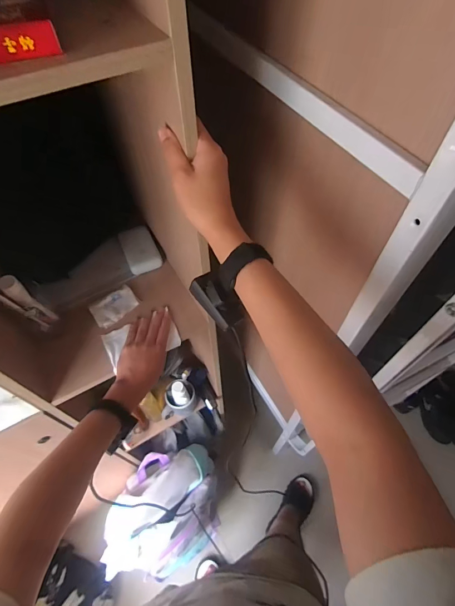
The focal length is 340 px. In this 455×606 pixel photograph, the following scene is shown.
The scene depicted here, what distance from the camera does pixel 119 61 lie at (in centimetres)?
27.3

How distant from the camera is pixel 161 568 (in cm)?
103.7

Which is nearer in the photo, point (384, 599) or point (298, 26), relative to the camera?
point (384, 599)

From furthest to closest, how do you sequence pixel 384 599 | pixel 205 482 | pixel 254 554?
pixel 205 482 → pixel 254 554 → pixel 384 599

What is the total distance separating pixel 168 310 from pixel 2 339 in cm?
30.4

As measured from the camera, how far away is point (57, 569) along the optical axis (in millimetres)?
1239

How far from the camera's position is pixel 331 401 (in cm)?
27.1

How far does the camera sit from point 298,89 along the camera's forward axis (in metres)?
0.406

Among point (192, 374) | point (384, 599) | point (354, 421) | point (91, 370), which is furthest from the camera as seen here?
point (192, 374)

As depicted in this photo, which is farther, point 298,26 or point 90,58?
point 298,26

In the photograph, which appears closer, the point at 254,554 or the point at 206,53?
the point at 206,53

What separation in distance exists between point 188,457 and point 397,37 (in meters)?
1.069

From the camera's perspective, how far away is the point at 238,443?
4.785 ft

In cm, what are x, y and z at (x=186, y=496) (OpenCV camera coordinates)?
(-12.9, 60.3, 105.1)

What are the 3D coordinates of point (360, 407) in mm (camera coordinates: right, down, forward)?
(102, 81, 260)

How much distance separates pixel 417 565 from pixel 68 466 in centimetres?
39.4

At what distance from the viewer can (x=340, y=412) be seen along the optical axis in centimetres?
26.4

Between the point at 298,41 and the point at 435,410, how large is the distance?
5.486ft

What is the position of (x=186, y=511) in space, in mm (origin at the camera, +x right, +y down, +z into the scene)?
(-125, 638, 1033)

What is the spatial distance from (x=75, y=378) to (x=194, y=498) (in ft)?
2.206

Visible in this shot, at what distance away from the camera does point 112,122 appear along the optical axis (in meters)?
0.686

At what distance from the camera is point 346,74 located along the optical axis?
0.353 metres

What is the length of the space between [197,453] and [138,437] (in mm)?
217
